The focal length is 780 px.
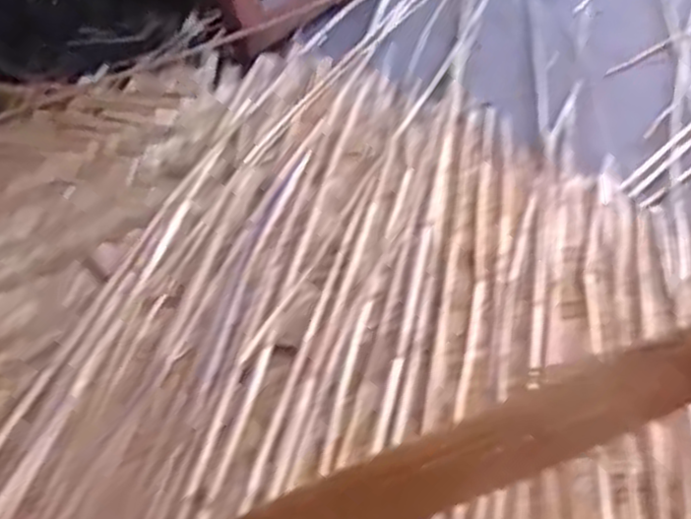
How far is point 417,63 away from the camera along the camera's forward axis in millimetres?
1433

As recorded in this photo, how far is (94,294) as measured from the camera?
1.12 meters

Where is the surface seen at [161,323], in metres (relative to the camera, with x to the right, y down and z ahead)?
(-0.221, 0.086, 1.053)

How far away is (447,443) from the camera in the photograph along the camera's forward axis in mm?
336

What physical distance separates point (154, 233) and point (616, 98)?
2.392 ft

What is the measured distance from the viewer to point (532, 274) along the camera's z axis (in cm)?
98.4

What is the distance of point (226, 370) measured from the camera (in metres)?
0.93

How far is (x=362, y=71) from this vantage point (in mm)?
1428

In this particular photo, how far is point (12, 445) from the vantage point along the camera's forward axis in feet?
3.04

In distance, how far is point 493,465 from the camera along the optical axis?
33.3cm

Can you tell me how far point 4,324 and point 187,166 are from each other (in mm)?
351

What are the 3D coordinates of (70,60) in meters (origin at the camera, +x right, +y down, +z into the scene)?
(-0.449, -0.325, 1.551)

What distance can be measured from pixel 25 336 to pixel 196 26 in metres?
0.69

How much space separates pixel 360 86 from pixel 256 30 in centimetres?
24.0

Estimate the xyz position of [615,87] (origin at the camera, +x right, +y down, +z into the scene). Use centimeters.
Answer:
(44.5, -28.2, 128.2)

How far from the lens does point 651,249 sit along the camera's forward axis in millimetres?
985

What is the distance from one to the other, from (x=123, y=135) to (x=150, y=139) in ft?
0.16

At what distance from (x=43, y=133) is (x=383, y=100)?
1.733 feet
